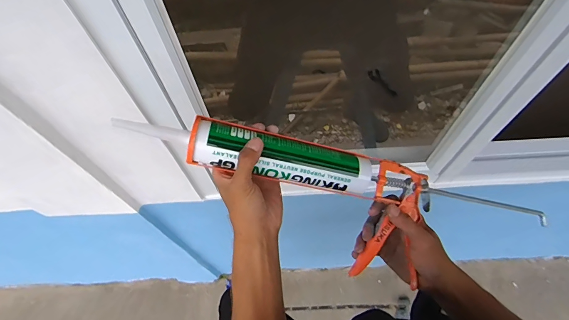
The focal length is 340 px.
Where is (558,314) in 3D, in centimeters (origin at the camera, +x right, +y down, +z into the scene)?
(145.7, 82.1, 177.9)

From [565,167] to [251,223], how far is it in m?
0.947

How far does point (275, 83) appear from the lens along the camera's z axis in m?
1.252

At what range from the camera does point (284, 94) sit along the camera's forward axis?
128.7 cm

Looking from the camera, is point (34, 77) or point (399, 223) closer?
point (399, 223)

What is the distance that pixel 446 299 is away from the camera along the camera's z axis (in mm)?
427

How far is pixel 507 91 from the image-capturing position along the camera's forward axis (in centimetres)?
62.1

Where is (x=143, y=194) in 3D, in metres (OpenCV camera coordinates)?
(-0.376, 0.093, 0.894)

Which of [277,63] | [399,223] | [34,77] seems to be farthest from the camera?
[277,63]

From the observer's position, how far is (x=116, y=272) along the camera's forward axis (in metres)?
1.917

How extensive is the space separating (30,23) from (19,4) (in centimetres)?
2.7

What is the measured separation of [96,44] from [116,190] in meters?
0.470

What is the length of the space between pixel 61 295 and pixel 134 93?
188.1cm

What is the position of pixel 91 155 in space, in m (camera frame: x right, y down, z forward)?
(-0.405, -0.010, 0.702)

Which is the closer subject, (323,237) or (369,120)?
(369,120)

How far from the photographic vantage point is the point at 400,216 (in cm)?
41.5

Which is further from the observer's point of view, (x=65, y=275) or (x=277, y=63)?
(x=65, y=275)

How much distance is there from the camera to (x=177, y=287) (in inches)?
73.99

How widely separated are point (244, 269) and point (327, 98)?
2085 mm

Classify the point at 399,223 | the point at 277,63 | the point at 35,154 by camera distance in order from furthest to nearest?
the point at 277,63 → the point at 35,154 → the point at 399,223

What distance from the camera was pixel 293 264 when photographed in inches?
73.78

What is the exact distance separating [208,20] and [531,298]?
280.9 centimetres

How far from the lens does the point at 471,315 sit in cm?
41.7
